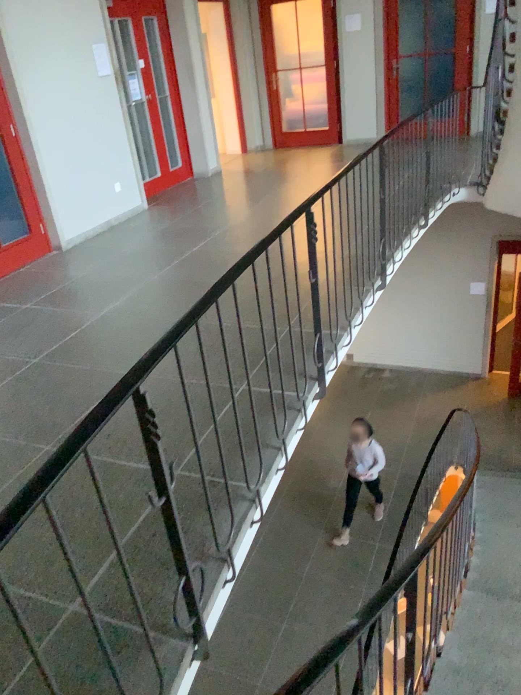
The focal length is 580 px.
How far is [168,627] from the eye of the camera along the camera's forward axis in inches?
69.7

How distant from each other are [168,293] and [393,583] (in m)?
2.79

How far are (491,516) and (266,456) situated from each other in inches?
130

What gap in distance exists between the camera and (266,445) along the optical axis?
2.53 metres

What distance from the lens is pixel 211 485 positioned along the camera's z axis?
2.27 metres

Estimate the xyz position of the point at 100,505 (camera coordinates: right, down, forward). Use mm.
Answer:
(-609, 633, 2209)

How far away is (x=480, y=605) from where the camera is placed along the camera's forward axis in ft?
11.4

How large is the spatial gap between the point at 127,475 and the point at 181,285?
81.5 inches

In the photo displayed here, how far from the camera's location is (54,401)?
3016mm

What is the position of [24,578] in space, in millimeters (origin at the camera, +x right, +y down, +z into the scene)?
(-791, 802, 1939)

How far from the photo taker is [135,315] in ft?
12.8

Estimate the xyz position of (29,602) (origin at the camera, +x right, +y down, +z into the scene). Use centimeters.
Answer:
(-74, 85, 186)

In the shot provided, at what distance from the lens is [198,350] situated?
6.00ft

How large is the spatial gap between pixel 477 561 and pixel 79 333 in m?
3.21

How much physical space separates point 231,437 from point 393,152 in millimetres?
2445

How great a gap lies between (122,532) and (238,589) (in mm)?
482

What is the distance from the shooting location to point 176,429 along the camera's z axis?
252 cm

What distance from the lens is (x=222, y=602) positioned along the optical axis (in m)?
2.00
